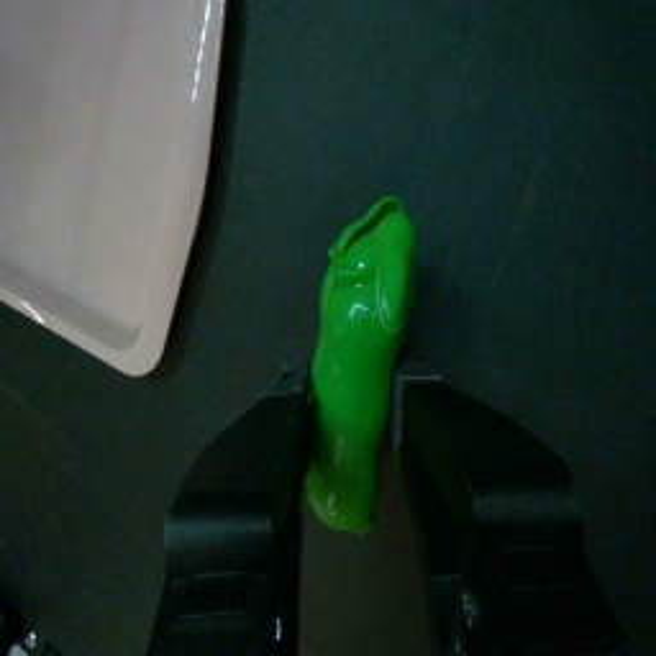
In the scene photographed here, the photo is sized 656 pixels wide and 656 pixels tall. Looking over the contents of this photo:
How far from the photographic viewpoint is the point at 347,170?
147mm

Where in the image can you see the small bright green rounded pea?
[357, 360]

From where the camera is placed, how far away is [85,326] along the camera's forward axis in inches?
7.54

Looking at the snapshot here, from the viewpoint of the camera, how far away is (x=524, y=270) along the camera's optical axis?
0.133m

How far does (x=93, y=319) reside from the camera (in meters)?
0.192

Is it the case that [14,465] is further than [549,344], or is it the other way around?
[14,465]

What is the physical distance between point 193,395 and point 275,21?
11.9 cm

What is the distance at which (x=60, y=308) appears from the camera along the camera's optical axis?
0.643ft

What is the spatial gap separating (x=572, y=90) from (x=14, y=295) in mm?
252

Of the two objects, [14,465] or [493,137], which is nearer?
[493,137]

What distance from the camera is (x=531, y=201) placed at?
0.428ft

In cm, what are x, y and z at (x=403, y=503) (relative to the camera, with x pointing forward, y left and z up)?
(15.2, -2.8, -5.0)

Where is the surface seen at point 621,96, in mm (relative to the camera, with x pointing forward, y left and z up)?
(120, -88, 52)

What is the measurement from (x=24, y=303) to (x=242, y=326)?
0.123 meters

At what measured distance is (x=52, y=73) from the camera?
185 millimetres

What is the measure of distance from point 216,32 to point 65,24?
82mm

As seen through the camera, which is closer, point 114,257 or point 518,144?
point 518,144

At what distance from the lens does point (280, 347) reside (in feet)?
0.533
